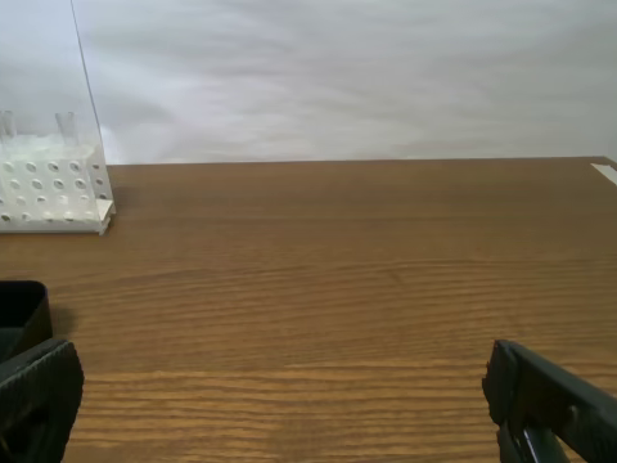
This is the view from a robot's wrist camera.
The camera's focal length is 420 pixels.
How far does the point at column 372, row 377 lie from the point of view of this shot? In cm, please. Tell me briefly.
Answer: 31 cm, roughly.
Compute the norm of the vector from the point at column 372, row 377 to the point at column 243, row 229. In cm, please. Tell me briefly.
Answer: Straight line: 23 cm.
How far away from the viewer does the point at column 243, row 229 sit? In cm, please. Tell me briefly.
Answer: Estimated at 47 cm.
Which of the two, the point at column 102, row 416 or the point at column 554, row 264, is further from the camera? Answer in a sentence.
Answer: I'd go with the point at column 554, row 264.
Is it the point at column 88, row 302 or the point at column 598, row 290 that's closer to the camera? Answer in a sentence.
Answer: It looks like the point at column 88, row 302 is nearer.
Say the depth of the point at column 228, row 360. In cm, please. Answer in a sentence.
Answer: It's 31 cm away.
Give the 3D distance separating the point at column 598, row 290 and the point at column 102, row 416. In cm, please. Answer in a sentence.
Answer: My estimate is 43 cm.
